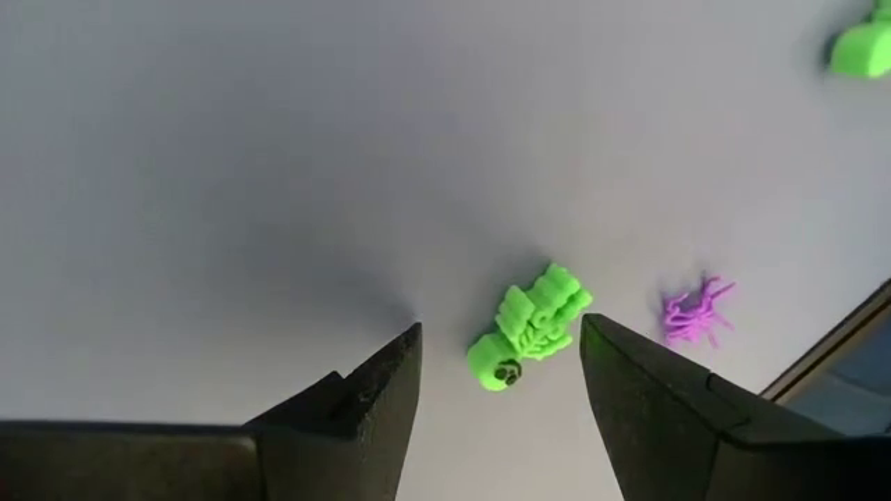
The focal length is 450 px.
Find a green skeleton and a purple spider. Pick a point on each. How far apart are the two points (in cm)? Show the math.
Green skeleton: pixel (529, 327), depth ~ 11.1 cm
Purple spider: pixel (698, 309), depth ~ 14.4 cm
Offset across the image ~ 6.0 cm
Depth offset = 14.4 - 11.1 = 3.3 cm
Distance = sqrt(offset across the image**2 + depth offset**2) = sqrt(6.0**2 + 3.3**2) = 6.8 cm
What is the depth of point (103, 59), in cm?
6.7
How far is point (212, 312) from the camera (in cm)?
9.1
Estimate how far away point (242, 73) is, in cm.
7.4
